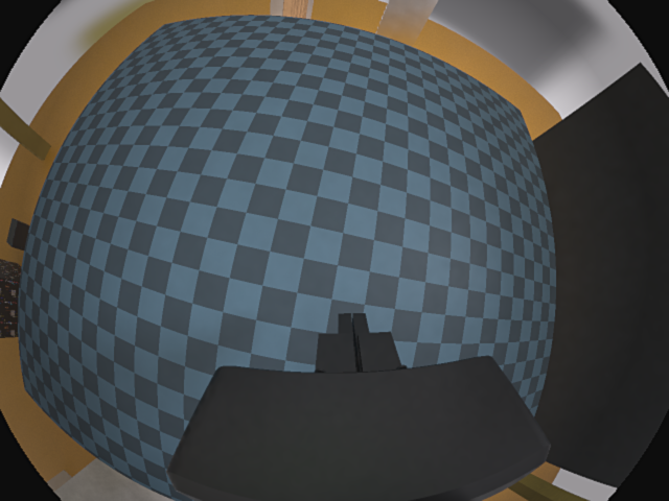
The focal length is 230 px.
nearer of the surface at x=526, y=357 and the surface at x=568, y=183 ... the surface at x=526, y=357
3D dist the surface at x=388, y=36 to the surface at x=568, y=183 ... 1513 mm
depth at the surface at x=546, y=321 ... 264 mm
